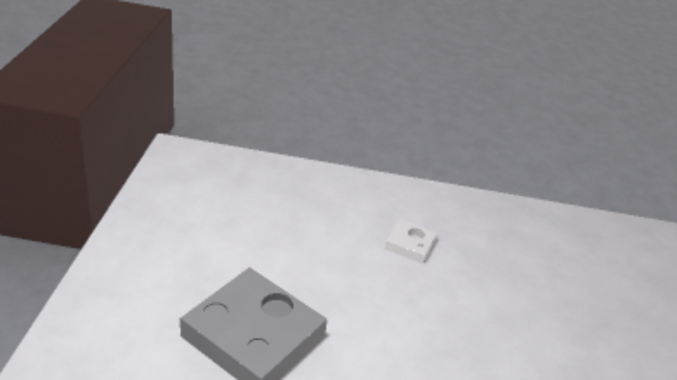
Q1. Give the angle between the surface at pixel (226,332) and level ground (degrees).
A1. 0°

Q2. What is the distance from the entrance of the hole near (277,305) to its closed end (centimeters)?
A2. 1.3 cm

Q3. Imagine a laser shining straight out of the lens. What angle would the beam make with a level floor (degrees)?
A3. 38°

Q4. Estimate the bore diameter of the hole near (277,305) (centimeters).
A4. 4.3 cm

